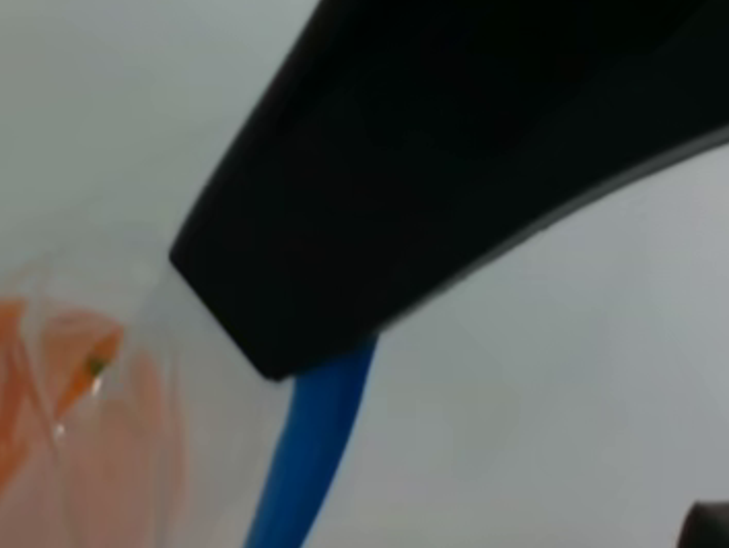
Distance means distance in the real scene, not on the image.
est. distance the spot at column 194, row 147 to the spot at column 674, row 122	30 cm
est. distance the spot at column 478, row 301 to the spot at column 139, row 446	11 cm
est. distance the spot at column 211, row 456 to the spot at column 513, row 458	8 cm
foreground pick, the spot at column 211, row 456 vs the spot at column 674, row 122	the spot at column 674, row 122
the spot at column 194, row 147 z distance from camera	40 cm
measured depth of the spot at column 139, row 446	35 cm
camera depth of the spot at column 361, row 495	33 cm
the spot at column 513, row 458 depth value	34 cm
